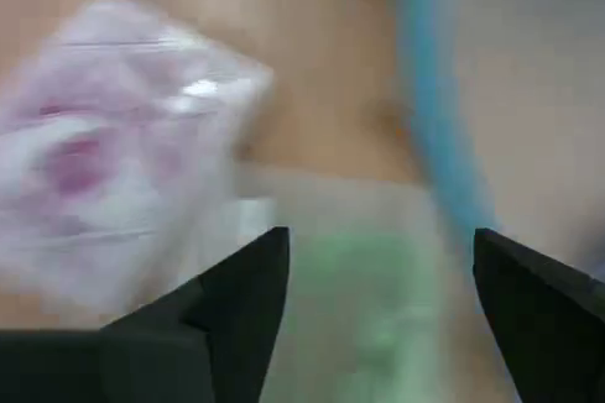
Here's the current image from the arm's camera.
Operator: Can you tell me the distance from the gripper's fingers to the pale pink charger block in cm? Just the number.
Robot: 11
